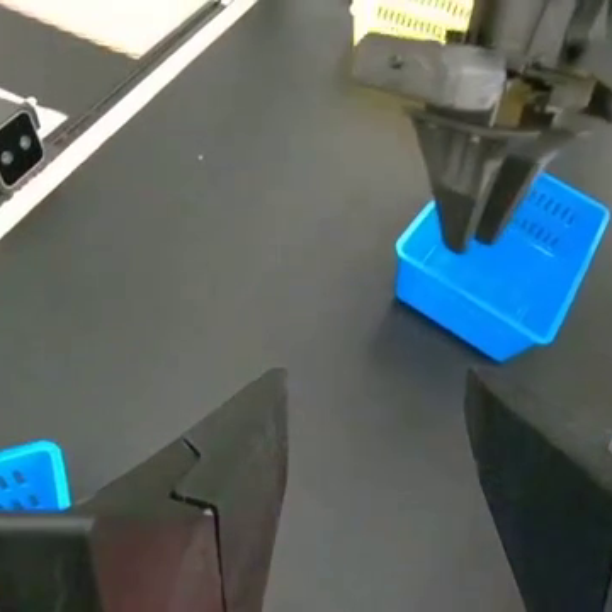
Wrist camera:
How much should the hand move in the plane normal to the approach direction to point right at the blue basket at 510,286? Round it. right 12 cm; down 8 cm
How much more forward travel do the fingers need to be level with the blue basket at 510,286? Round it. 31 cm
